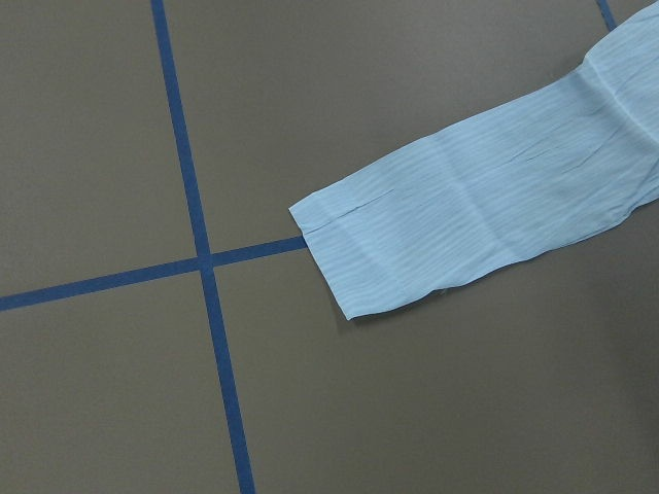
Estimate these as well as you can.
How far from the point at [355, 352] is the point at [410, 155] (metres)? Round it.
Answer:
0.16 m
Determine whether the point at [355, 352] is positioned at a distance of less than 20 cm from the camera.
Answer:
No
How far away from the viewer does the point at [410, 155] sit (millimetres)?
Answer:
392 mm
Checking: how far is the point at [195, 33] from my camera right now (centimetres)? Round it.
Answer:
40 cm
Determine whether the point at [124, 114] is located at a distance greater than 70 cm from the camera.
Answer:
No
